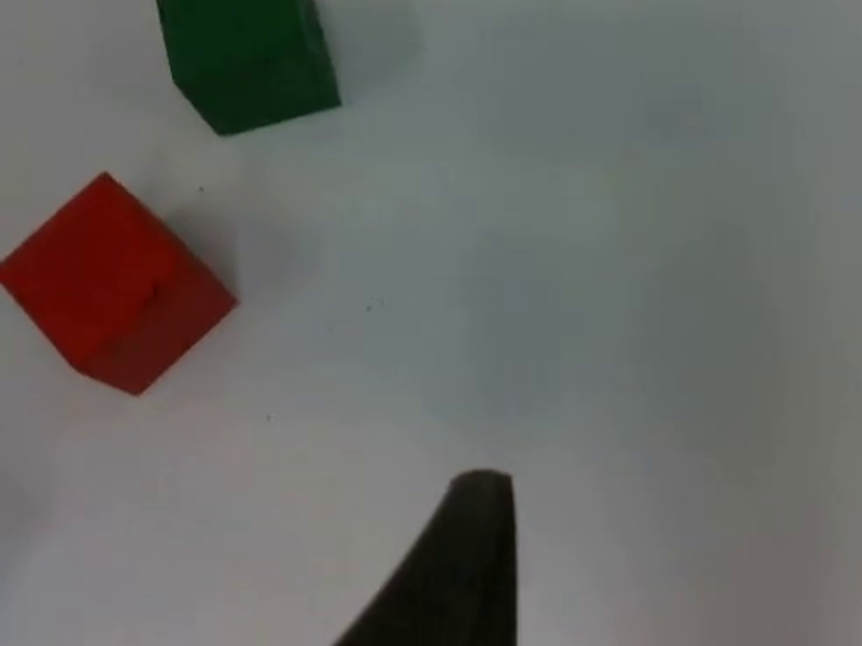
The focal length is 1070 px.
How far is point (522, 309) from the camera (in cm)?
40.7
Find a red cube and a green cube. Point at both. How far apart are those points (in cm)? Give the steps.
Red cube: pixel (107, 281), depth ≈ 36.4 cm
Green cube: pixel (243, 35), depth ≈ 38.8 cm
Offset in the image plane ≈ 9.6 cm
Depth offset = 38.8 - 36.4 = 2.4 cm
Straight-line distance = √(offset in the image plane² + depth offset²) = √(9.6² + 2.4²) = 9.9 cm
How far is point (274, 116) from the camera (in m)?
0.43
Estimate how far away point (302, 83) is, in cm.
40.4
